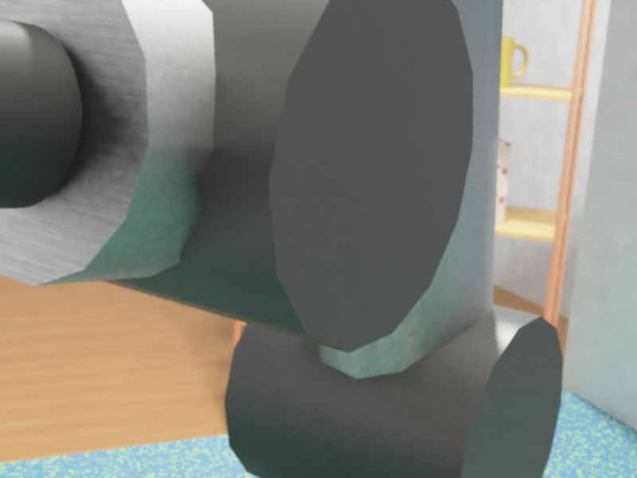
3D distance between pixel x=408, y=366 and pixel x=92, y=250 (cm) = 18.7
pixel x=92, y=250 depth from viewpoint (cm) = 22.0
distance camera to pixel x=373, y=157 (cm) = 25.3
pixel x=439, y=315 to pixel x=373, y=157 dist (cm) = 13.6
camera-to-pixel x=344, y=439 distance (cm) = 38.7
true distance pixel x=329, y=419 to pixel x=344, y=439 (cm) = 1.0
